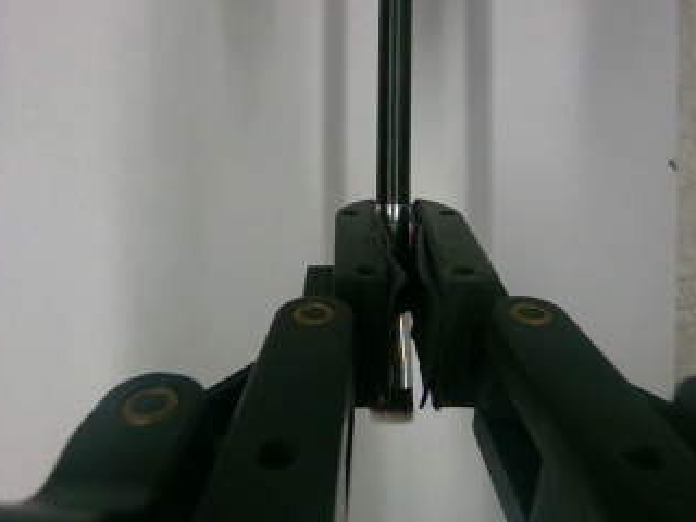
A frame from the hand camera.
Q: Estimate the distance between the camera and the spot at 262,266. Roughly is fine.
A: Roughly 171 mm
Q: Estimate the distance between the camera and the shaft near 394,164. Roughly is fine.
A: Roughly 105 mm
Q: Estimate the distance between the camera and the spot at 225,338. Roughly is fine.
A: Roughly 173 mm
